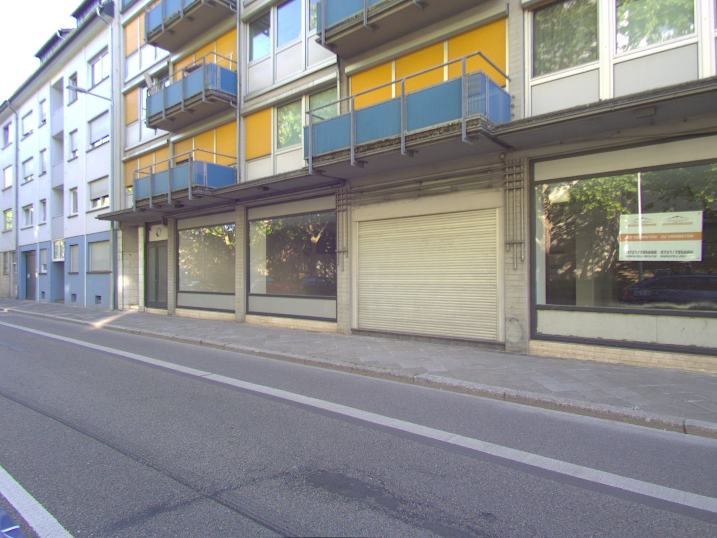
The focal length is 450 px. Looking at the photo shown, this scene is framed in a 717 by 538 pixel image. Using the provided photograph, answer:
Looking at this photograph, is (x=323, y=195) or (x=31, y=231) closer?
(x=323, y=195)

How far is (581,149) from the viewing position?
7581 mm

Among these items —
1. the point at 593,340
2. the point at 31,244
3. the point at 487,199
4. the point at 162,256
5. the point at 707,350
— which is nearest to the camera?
the point at 707,350

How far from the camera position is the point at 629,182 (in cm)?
803

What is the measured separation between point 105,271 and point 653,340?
1969 centimetres

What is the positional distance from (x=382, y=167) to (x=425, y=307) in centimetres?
297

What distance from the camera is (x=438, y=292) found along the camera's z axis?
9.13 metres

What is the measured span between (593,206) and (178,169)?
11.3 meters

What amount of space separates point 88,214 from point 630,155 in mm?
21079

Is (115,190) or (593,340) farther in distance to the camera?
(115,190)

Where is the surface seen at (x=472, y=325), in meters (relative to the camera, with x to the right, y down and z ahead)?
(2.17, 1.05, 8.69)

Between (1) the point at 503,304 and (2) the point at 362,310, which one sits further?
(2) the point at 362,310

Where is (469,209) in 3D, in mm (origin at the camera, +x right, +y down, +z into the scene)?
(2120, -1116, 8752)

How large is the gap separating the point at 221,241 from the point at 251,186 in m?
6.46

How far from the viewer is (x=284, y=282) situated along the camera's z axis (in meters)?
19.5

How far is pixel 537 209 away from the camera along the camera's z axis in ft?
26.3

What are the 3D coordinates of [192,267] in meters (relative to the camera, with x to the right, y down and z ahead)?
(-6.06, -0.04, 15.90)

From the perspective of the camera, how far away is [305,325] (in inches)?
448

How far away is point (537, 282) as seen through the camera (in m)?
8.00

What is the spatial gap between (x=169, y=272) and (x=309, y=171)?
8658mm

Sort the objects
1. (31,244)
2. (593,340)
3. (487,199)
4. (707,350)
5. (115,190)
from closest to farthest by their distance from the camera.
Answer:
(707,350), (593,340), (487,199), (115,190), (31,244)

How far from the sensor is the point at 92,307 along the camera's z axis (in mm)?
19711

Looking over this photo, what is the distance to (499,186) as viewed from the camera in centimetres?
838
